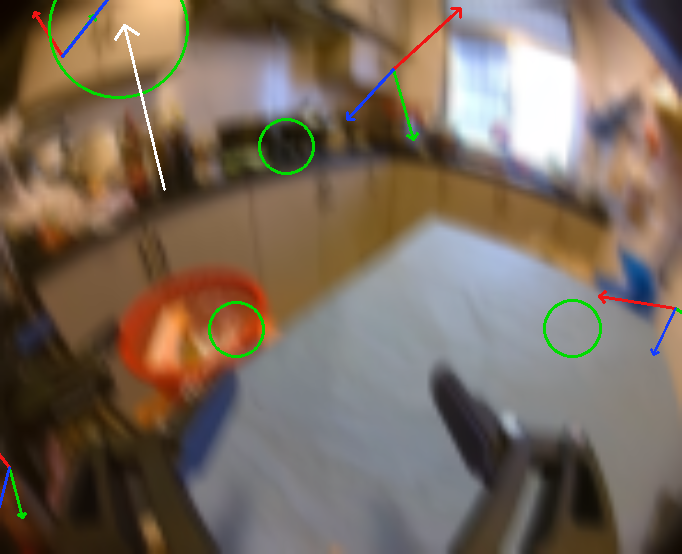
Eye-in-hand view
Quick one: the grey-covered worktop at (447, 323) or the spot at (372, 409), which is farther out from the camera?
The grey-covered worktop at (447, 323)

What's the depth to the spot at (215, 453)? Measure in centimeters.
15.7 cm

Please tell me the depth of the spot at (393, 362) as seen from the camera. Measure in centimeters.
25.2 cm

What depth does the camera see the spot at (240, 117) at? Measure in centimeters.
119.6 cm

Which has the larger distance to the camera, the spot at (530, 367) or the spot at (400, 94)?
The spot at (400, 94)

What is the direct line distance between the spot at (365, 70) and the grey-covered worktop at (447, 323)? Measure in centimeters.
183.2 cm

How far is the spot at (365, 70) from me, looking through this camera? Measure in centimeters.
139.8 cm

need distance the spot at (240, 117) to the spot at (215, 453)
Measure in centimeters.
152.9 cm

